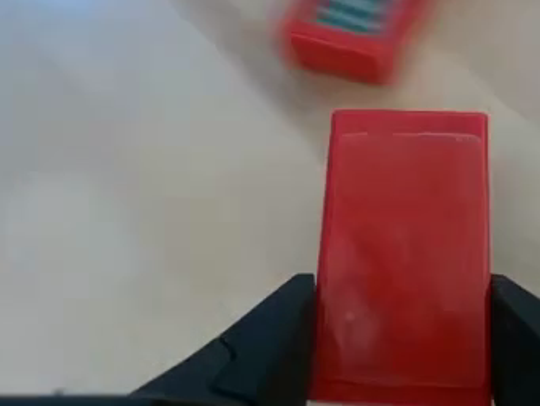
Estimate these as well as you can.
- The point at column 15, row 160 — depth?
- Roughly 18.2 cm.
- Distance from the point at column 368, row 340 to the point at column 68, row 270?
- I'd say 10.0 cm.
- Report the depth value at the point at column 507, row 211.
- I'd estimate 12.1 cm.
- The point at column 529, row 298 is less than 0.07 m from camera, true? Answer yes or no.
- no
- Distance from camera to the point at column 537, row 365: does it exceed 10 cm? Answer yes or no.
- no
